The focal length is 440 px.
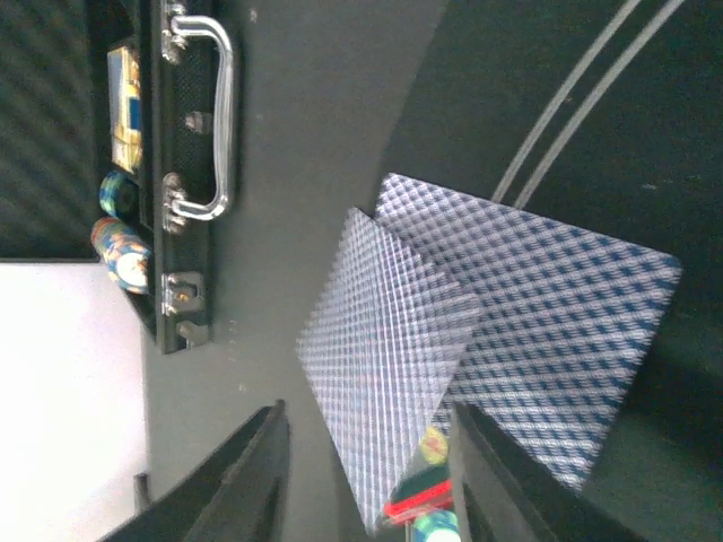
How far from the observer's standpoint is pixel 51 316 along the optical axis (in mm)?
498

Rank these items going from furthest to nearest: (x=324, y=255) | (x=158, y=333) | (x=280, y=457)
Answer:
(x=158, y=333) > (x=324, y=255) > (x=280, y=457)

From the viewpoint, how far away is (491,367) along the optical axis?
0.11 metres

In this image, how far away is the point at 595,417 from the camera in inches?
3.69

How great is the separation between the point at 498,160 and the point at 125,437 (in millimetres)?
655

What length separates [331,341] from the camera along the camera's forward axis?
17.5 cm

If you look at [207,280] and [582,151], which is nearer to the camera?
[582,151]

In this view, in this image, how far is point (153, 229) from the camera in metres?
0.27

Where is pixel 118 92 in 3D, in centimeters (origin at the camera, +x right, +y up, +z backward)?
(-19.4, 14.6, -35.5)

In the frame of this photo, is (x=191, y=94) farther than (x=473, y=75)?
Yes

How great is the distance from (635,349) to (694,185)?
33 mm

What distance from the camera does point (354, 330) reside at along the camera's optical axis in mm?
159

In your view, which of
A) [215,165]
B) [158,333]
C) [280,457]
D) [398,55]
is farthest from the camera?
[158,333]

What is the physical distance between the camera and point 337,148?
167mm

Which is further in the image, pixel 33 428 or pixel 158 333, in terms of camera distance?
pixel 33 428

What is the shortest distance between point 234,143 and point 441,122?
5.76 inches

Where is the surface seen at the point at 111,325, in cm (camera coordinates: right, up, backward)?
(-30.3, -6.6, -54.1)

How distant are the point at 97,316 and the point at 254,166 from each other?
414 mm

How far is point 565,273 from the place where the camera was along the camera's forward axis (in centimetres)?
9.8

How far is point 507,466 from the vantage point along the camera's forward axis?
66 mm

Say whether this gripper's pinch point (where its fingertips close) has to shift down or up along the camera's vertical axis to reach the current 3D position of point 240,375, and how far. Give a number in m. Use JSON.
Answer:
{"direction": "down", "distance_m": 0.030}

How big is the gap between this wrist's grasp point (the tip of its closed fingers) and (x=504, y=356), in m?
0.04

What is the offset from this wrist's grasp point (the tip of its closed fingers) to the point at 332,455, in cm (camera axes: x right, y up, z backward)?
(-1.3, -4.7, -9.7)

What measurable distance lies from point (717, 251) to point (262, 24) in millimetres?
200

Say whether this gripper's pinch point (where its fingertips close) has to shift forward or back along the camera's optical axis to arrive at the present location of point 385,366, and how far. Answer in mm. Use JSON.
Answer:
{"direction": "forward", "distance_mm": 47}

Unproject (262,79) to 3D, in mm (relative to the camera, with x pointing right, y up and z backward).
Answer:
(-45, 92, -209)

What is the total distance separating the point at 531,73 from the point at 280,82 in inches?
4.96
